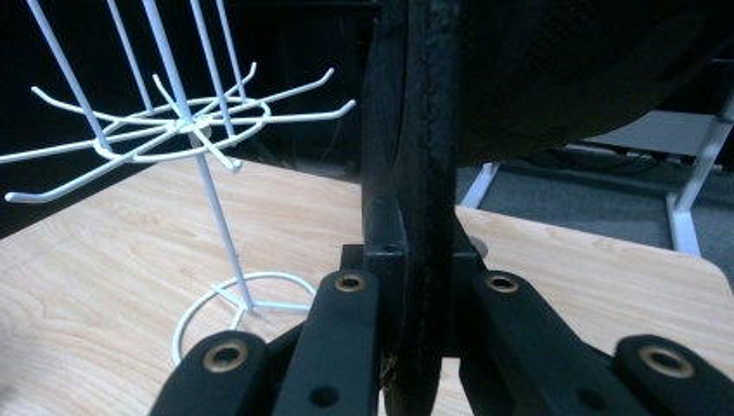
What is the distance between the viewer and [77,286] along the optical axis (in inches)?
16.09

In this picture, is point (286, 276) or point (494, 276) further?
point (286, 276)

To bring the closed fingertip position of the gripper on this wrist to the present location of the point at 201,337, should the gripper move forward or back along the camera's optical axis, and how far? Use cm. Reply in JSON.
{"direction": "forward", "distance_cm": 23.3}

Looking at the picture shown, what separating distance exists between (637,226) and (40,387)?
1763 mm

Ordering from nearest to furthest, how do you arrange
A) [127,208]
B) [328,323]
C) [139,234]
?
[328,323] < [139,234] < [127,208]

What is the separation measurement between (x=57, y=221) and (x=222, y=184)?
221mm

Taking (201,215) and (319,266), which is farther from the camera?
(201,215)

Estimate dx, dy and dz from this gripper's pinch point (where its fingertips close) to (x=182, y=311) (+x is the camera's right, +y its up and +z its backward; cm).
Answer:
(-19.2, -9.7, -26.1)

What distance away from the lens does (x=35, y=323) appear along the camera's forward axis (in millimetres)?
368

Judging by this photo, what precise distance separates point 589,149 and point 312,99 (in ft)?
4.955

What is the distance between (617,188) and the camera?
1702mm

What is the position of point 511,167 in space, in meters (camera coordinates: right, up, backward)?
(0.739, 0.205, -1.913)

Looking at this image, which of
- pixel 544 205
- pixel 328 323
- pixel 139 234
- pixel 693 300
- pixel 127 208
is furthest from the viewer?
pixel 544 205

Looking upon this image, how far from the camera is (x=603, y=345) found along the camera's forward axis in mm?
321

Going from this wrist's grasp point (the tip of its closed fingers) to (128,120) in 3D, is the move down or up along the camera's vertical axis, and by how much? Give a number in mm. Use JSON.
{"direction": "up", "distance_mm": 62}

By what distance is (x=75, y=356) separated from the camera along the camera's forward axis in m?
0.334

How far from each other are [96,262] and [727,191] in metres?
2.269

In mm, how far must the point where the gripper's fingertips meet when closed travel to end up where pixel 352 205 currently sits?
412

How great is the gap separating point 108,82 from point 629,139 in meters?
1.744

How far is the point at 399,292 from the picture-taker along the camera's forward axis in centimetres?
7.9

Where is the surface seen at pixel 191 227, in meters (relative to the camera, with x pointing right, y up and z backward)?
(-0.230, -0.027, -0.494)

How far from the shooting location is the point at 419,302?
67 mm

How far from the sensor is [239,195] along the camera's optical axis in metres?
0.561

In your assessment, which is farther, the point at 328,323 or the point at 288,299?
the point at 288,299

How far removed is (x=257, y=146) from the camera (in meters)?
1.514

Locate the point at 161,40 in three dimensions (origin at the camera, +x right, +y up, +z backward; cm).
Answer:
(-11.5, 9.4, -21.0)

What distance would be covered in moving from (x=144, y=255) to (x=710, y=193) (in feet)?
7.023
